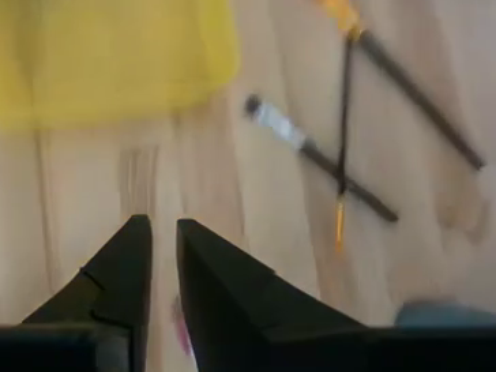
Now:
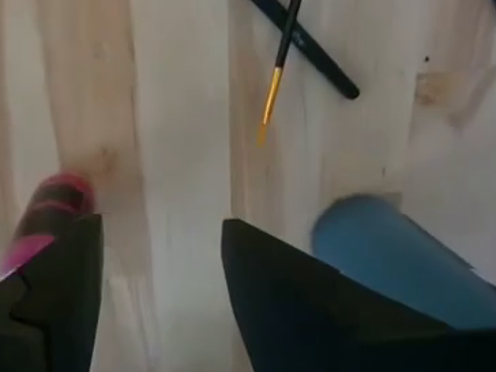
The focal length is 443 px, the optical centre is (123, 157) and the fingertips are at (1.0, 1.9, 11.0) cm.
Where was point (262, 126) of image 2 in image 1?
[337, 243]
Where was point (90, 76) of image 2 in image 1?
[213, 214]
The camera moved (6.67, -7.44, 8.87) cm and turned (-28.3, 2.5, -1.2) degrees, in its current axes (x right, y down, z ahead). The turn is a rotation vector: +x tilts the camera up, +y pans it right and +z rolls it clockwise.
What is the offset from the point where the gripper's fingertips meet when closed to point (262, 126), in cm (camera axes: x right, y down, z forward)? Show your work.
Same point in image 1: (337, 243)
Lens distortion: small
Without the rotation = (337, 243) rotated by (28.3, -2.5, 1.2) degrees = (319, 24)
Shift in y = 24 - 126 = -102 px
Pixels from centre = 24 - 157 = -133 px
Depth = (focal length * move down - pixels from centre * move ahead) / shift = (443 * (-7.44) - (-133) * 8.87) / (-102) = (-3295.92 - (-1179.71)) / (-102) = -2116.21 / (-102) = 20.7 cm
Right of the camera = (x - centre x) * depth / focal length = (262 - 123) * 20.7 / 443 = 6.5 cm
Down from the camera = (y - centre y) * depth / focal length = (126 - 157) * 20.7 / 443 = -1.4 cm
Offset = (right, down, depth) - fingertips = (6.5, -1.4, 20.7) - (1.0, 1.9, 11.0) = (5.5, -3.3, 9.7) cm
Between the fingers? no
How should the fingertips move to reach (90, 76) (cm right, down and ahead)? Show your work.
Same point in image 1: (213, 214)
Lens distortion: small
Without the rotation = (213, 214) rotated by (28.3, -2.5, 1.2) degrees = (199, -10)
Shift in x = 199 - 90 = 109 px
Pixels from centre = 199 - 123 = 76 px
Depth = (focal length * move right - pixels from centre * move ahead) / shift = (443 * 6.67 - 76 * 8.87) / 109 = (2954.81 - 674.12) / 109 = 2280.69 / 109 = 20.9 cm
Right of the camera = (x - centre x) * depth / focal length = (90 - 123) * 20.9 / 443 = -1.6 cm
Down from the camera = (y - centre y) * depth / focal length = (76 - 157) * 20.9 / 443 = -3.8 cm
Offset = (right, down, depth) - fingertips = (-1.6, -3.8, 20.9) - (1.0, 1.9, 11.0) = (-2.6, -5.7, 9.9) cm
Between the fingers? no
